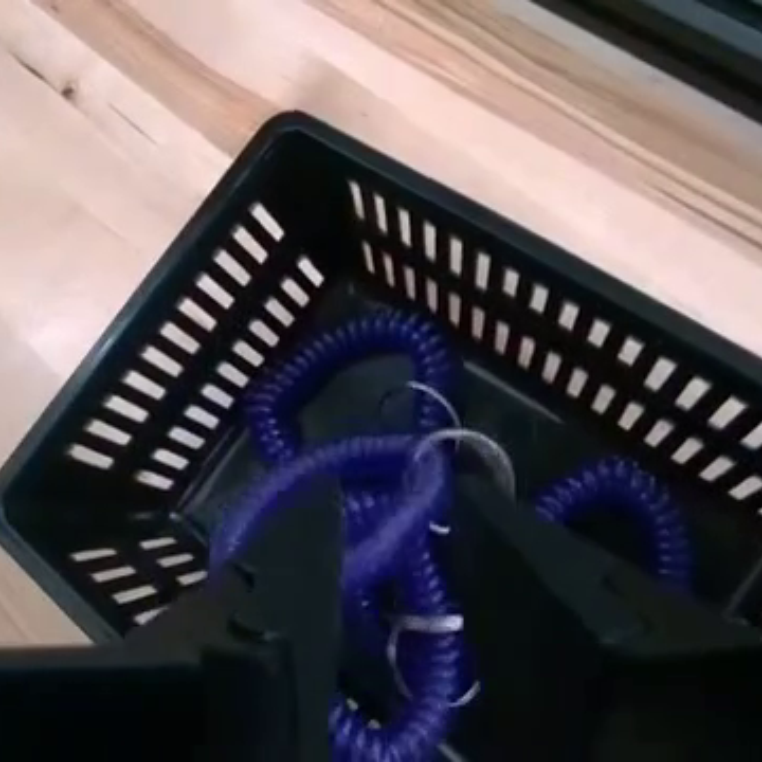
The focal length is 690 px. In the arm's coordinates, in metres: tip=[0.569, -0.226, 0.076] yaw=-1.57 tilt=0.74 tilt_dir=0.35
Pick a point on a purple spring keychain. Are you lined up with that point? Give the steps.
Purple spring keychain: pixel (360, 540)
Spot straight below the gripper: (440, 528)
Error right in the picture ≈ -0.016 m
Error up in the picture ≈ -0.002 m
Picture right, in the arm's axes = (cos(yaw), sin(yaw)) = (cos(-1.57), sin(-1.57)) = (0.001, -1.000)
Picture up, in the arm's axes = (-sin(yaw), cos(yaw)) = (1.000, 0.001)
Move = error right × picture right + error up × picture up = -0.016 × (0.001, -1.000) + (-0.002) × (1.000, 0.001) = (-0.002, 0.016) m
Target = tip + move = (0.569, -0.226) + (-0.002, 0.016) = (0.567, -0.210) m
Length of the move = √((-0.002)² + 0.016²) = 0.016 m
Lined up (within 0.02 m)? 0.016 < 0.02, so yes
